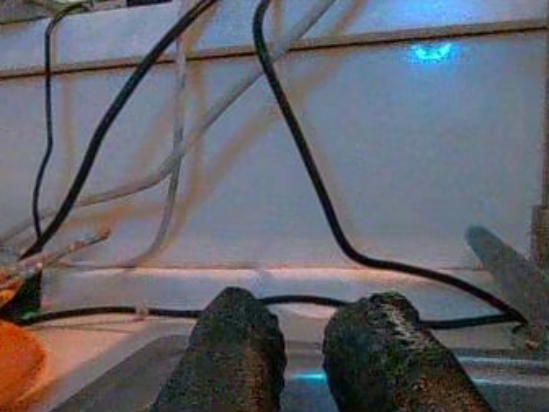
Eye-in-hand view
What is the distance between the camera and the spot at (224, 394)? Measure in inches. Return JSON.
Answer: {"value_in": 2.8}
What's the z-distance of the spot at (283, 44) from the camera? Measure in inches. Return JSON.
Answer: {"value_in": 16.6}
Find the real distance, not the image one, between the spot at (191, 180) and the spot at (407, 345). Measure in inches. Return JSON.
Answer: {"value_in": 16.6}
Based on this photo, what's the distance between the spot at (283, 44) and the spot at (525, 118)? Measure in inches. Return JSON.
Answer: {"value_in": 6.3}
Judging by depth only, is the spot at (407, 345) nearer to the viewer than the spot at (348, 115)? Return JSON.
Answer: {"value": true}
